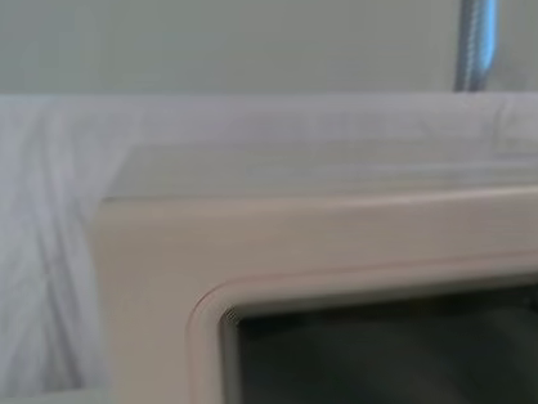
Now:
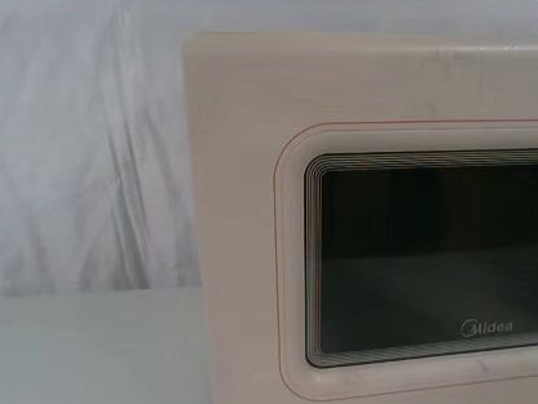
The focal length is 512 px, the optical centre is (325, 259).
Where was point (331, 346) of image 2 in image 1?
out of view
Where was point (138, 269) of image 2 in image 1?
[69, 364]
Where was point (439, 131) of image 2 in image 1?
[348, 276]
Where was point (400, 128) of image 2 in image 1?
[311, 276]
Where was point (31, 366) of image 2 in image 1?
out of view
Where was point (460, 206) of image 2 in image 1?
[374, 337]
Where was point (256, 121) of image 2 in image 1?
[168, 282]
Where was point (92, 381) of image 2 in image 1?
out of view
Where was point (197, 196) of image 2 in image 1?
[111, 354]
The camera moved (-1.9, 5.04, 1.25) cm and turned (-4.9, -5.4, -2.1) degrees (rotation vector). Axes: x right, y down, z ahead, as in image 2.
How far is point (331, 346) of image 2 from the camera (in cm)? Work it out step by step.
Match in image 1: out of view, so can't triangulate
Depth ~ 29.8 cm
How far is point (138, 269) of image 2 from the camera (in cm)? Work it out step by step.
Match in image 1: (69, 364)
Lens distortion: small
Without the rotation = (69, 364) rotated by (4.9, 5.4, 2.1) degrees = (127, 308)
Shift in y = 308 - 269 = 39 px
Pixels from centre = 308 - 259 = 49 px
Depth = (focal length * move down - pixels from centre * move ahead) / shift = (512 * 5.04 - 49 * 1.25) / 39 = (2580.48 - 61.25) / 39 = 2519.23 / 39 = 64.6 cm
